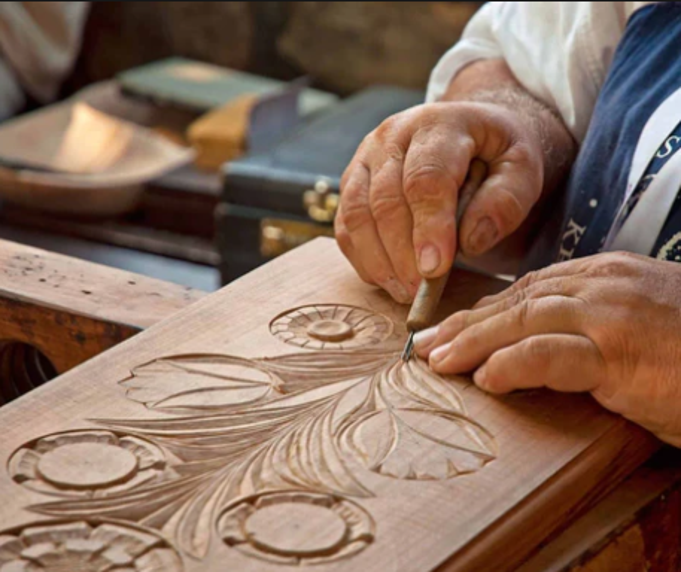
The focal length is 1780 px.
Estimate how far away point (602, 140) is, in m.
1.075
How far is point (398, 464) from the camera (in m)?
0.855
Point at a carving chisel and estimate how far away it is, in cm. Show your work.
Position in the image: (437, 285)
Endpoints: (404, 361), (482, 161)
Size in the image = sqrt((482 - 404)**2 + (361 - 161)**2) = 215 px
Actual size ~ 11.7 cm
Distance = focal length * actual size / size in the image = 1780 * 11.7 / 215 = 96.9 cm
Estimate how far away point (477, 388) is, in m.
0.921
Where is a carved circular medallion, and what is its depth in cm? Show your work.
Position in the image: (297, 528)
Endpoints: (218, 525), (373, 529)
Size in the image = sqrt((373 - 218)**2 + (529 - 525)**2) = 155 px
Actual size ~ 7.1 cm
Distance = focal length * actual size / size in the image = 1780 * 7.1 / 155 = 81.5 cm
